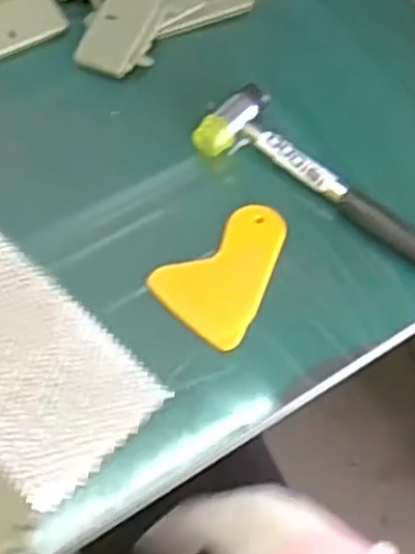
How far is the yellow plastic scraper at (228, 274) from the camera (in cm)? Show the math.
Endpoints: (284, 219), (181, 322)
Actual span ≈ 9.5 cm
Apparent span = √((284 - 181)² + (322 - 219)²) = 146 px
Focal length ≈ 770 px
Depth = focal length · actual span / apparent span = 770 · 9.5 / 146 = 50.1 cm
